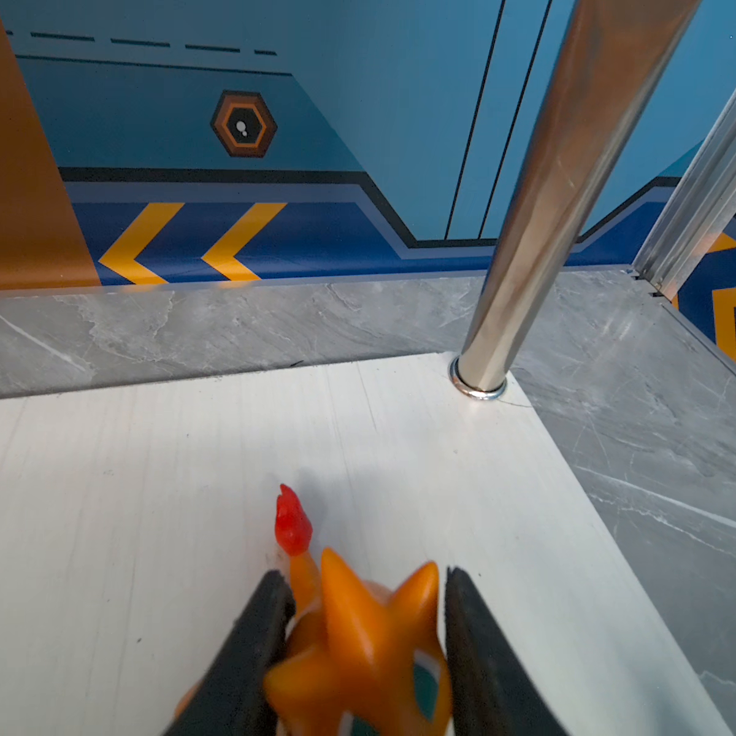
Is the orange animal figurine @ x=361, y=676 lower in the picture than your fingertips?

Yes.

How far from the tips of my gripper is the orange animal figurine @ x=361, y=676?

~2.3 cm.

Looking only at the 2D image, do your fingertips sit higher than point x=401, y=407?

No.

